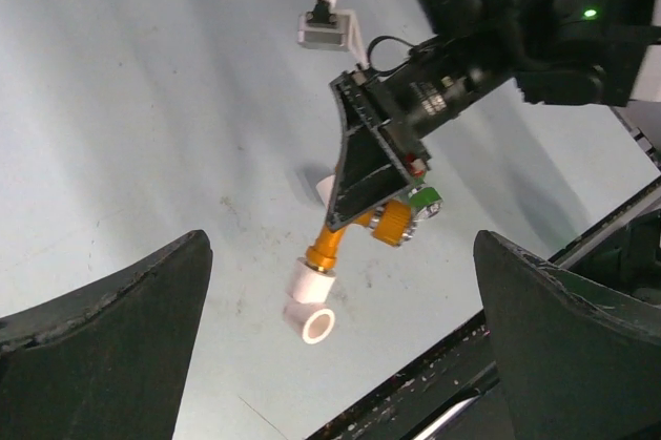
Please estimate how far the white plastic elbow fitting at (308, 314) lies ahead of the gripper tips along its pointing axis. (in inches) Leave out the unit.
3
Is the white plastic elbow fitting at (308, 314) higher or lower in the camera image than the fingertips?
lower
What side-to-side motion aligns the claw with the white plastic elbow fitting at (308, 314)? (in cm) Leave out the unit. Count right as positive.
-3
